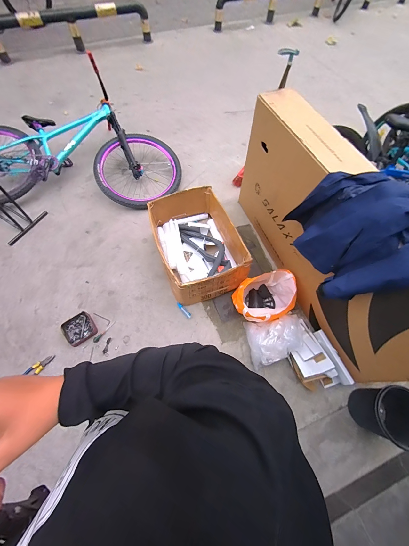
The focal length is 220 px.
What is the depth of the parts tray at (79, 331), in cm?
132.1
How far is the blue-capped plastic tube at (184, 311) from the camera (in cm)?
140.6
